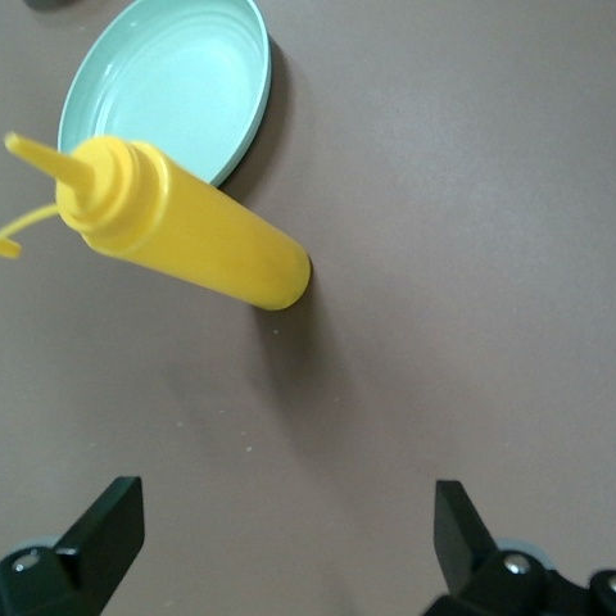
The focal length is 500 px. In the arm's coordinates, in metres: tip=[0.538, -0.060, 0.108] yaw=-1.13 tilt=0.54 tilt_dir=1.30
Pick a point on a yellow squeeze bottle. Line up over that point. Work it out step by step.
Yellow squeeze bottle: at (141, 211)
Going straight down, the gripper lands at: (392, 465)
Error right in the picture ≈ -0.050 m
Error up in the picture ≈ 0.099 m
Picture right, in the arm's axes = (cos(yaw), sin(yaw)) = (cos(-1.13), sin(-1.13)) = (0.427, -0.904)
Picture up, in the arm's axes = (-sin(yaw), cos(yaw)) = (0.904, 0.427)
Move = error right × picture right + error up × picture up = -0.050 × (0.427, -0.904) + 0.099 × (0.904, 0.427) = (0.068, 0.087) m
Goal = tip + move = (0.538, -0.060) + (0.068, 0.087) = (0.606, 0.027) m
Distance to move = √(0.068² + 0.087²) = 0.110 m
Lined up already (within 0.02 m)? 0.110 ≥ 0.02, so no
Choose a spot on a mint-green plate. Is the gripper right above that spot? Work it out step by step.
Mint-green plate: at (173, 77)
Going straight down, the gripper lands at: (392, 465)
Error right in the picture ≈ -0.164 m
Error up in the picture ≈ 0.287 m
Picture right, in the arm's axes = (cos(yaw), sin(yaw)) = (cos(-1.13), sin(-1.13)) = (0.427, -0.904)
Picture up, in the arm's axes = (-sin(yaw), cos(yaw)) = (0.904, 0.427)
Move = error right × picture right + error up × picture up = -0.164 × (0.427, -0.904) + 0.287 × (0.904, 0.427) = (0.189, 0.271) m
Goal = tip + move = (0.538, -0.060) + (0.189, 0.271) = (0.727, 0.211) m
Distance to move = √(0.189² + 0.271²) = 0.330 m
Lined up (within 0.02 m)? 0.330 ≥ 0.02, so no
